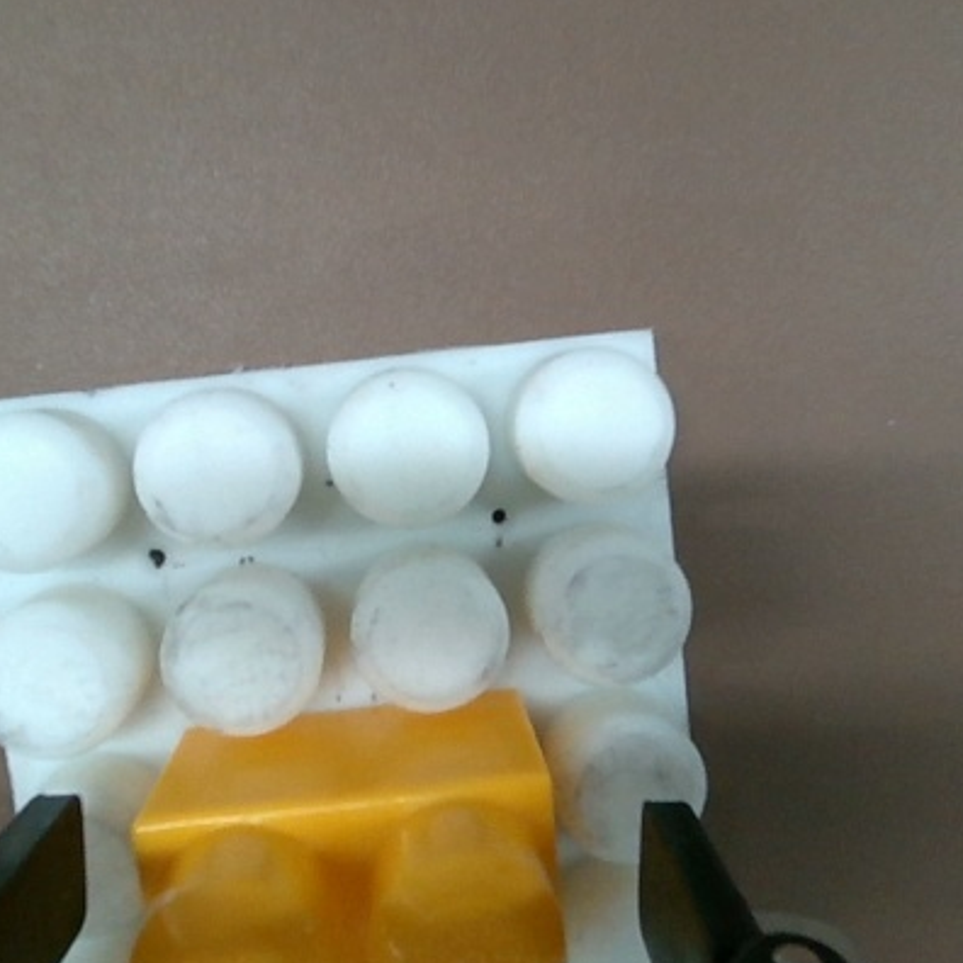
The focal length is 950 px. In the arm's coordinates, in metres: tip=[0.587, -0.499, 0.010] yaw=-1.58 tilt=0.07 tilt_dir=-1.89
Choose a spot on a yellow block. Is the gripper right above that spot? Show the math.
Yellow block: pixel (346, 854)
Going straight down, the gripper lands at: (366, 819)
Offset right in the image ≈ -0.003 m
Offset up in the image ≈ 0.005 m, ignoring height (the point only appears below the landing spot because of the viewpoint)
Image right, in the arm's axes = (cos(yaw), sin(yaw)) = (cos(-1.58), sin(-1.58)) = (-0.009, -1.000)
Image up, in the arm's axes = (-sin(yaw), cos(yaw)) = (1.000, -0.009)
Move = offset right * image right + offset up * image up = -0.003 * (-0.009, -1.000) + 0.005 * (1.000, -0.009) = (0.005, 0.003) m
New position = tip + move = (0.587, -0.499) + (0.005, 0.003) = (0.592, -0.496) m
Length of the move = sqrt(0.005^2 + 0.003^2) = 0.006 m
Lined up (within 0.02 m)? 0.006 < 0.02, so yes
